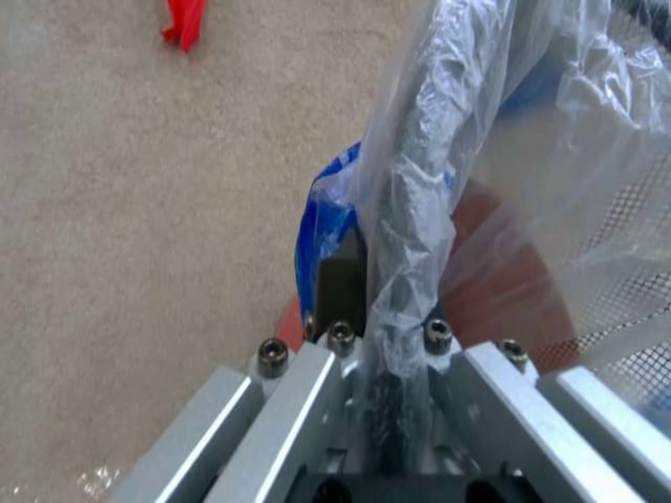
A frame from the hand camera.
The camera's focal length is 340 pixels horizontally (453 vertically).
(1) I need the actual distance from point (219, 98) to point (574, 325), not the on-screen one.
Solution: The estimated distance from point (574, 325) to point (219, 98) is 420 mm.
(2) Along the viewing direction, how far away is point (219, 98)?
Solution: Point (219, 98) sits 443 mm from the camera.
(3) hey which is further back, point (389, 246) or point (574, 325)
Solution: Looking at point (389, 246) and point (574, 325), the one further back is point (574, 325).
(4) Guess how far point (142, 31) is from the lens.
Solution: The camera sees point (142, 31) at a depth of 438 mm.
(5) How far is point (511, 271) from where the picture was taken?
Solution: Looking through the camera, point (511, 271) is about 187 mm away.
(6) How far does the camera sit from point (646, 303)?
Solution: From the look of it, point (646, 303) is 179 mm from the camera.
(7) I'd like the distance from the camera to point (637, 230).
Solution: From the lens, point (637, 230) is about 169 mm away.
